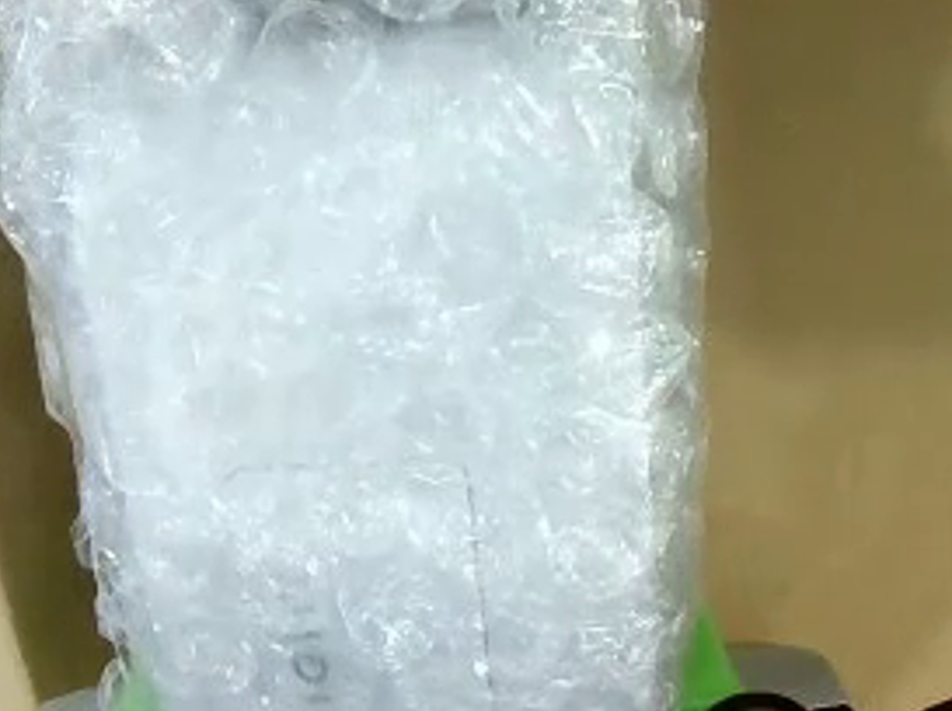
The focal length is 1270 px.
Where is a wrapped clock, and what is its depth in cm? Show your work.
Position in the image: (357, 388)
Edges: (34, 325), (699, 299)
Span in the image = sqrt((699 - 34)**2 + (325 - 299)**2) = 666 px
Physical span ~ 5.1 cm
Distance = focal length * physical span / span in the image = 1270 * 5.1 / 666 = 9.7 cm
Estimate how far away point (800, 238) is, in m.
0.191
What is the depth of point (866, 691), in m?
0.224
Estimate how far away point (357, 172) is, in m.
0.087
